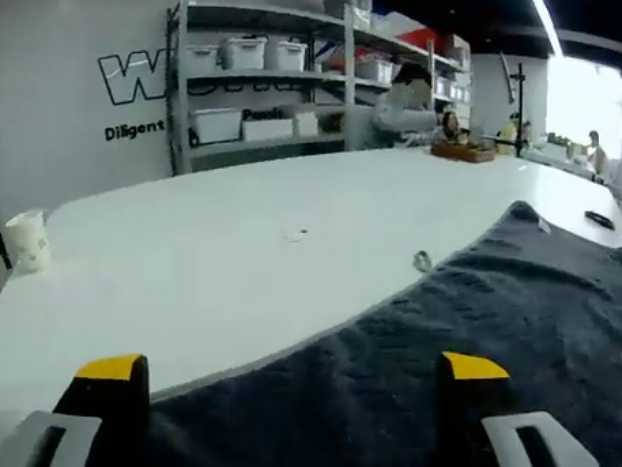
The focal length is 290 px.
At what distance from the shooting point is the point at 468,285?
22.4 cm

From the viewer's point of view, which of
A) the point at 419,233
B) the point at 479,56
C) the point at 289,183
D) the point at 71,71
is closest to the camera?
the point at 419,233

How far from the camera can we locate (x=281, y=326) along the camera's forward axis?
8.69 inches

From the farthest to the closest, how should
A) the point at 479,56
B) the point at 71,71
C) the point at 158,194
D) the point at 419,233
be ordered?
the point at 479,56 → the point at 71,71 → the point at 158,194 → the point at 419,233

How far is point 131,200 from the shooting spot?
669mm

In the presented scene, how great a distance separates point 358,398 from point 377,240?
18.9 cm

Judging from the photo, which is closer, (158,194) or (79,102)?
(158,194)

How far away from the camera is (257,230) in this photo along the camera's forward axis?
0.376m

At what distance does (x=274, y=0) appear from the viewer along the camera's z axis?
183.1cm

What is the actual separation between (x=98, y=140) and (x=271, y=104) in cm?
148.0

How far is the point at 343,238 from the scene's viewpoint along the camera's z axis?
0.326 meters

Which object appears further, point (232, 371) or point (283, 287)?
point (283, 287)

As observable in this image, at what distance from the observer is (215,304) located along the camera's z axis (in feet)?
0.833

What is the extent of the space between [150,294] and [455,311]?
0.302 m

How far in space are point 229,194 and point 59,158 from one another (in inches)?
84.78

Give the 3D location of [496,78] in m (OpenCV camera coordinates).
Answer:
(2.967, -2.396, 3.335)

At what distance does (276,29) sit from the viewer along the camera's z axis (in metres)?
1.705

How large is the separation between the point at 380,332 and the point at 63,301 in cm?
39.6

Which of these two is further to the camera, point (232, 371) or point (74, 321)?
point (74, 321)

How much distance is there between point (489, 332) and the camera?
172 mm

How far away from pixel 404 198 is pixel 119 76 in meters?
2.487

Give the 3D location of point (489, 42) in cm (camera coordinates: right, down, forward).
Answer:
(286.4, -292.8, 309.7)

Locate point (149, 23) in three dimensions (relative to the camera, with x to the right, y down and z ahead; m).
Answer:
(-1.336, -1.801, 1.669)
